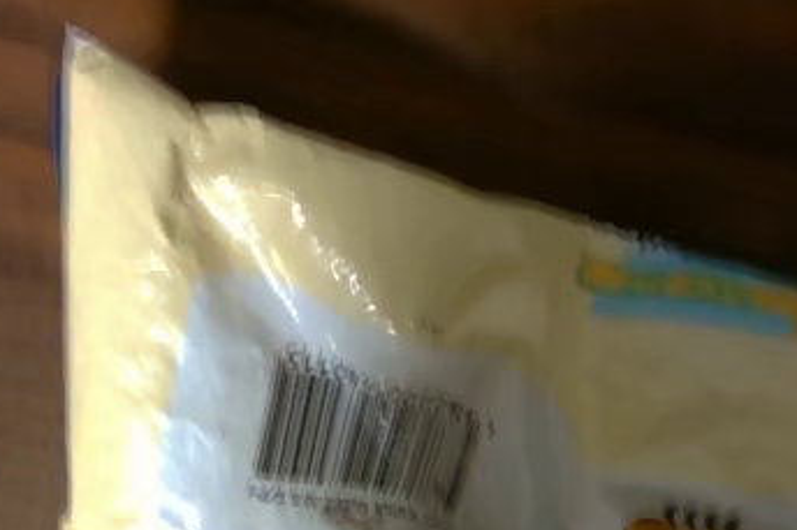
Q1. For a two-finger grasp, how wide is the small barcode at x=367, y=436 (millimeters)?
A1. 13mm

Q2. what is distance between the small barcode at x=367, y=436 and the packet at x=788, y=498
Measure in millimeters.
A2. 56mm

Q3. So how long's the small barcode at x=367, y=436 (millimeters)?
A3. 26mm

